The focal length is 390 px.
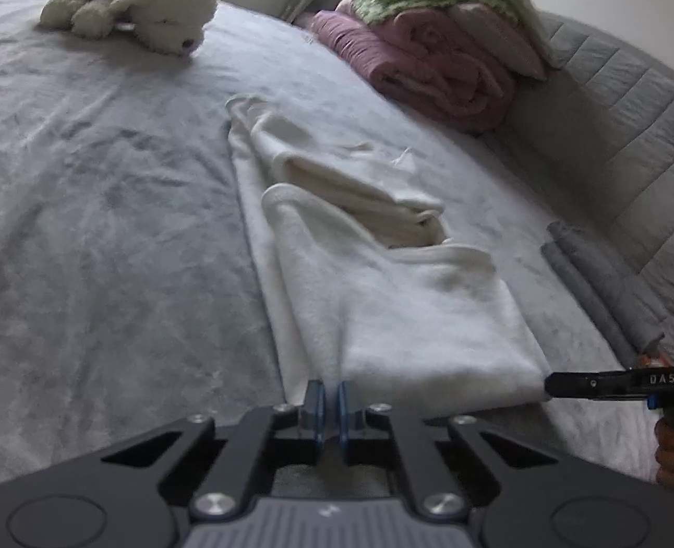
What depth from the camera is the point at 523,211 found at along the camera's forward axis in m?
0.77

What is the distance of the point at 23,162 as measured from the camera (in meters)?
0.18

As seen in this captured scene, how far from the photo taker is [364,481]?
15.3 centimetres

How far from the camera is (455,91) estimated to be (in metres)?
1.05

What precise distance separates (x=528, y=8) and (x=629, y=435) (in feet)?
3.79

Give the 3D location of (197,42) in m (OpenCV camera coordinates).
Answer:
(-0.203, -0.350, 0.481)

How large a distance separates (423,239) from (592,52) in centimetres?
124.0

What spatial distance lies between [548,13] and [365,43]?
2.760 ft

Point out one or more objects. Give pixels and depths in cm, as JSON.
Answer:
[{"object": "grey bed", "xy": [72, 223], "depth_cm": 17.3}, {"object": "white garment", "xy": [385, 306], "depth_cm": 22.2}, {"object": "white plush dog", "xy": [135, 3], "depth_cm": 38.1}]

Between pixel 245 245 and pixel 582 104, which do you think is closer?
pixel 245 245

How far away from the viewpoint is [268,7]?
1991mm

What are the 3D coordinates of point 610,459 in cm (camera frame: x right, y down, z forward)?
(26.9, 17.4, 27.8)

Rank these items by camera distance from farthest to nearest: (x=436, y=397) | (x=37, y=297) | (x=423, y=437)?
(x=436, y=397), (x=37, y=297), (x=423, y=437)

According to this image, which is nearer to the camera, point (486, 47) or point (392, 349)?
point (392, 349)

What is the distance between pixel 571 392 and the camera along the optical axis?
0.24 meters

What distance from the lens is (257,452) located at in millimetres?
76

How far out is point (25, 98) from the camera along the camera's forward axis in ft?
0.73

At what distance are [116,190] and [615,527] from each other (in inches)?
10.41
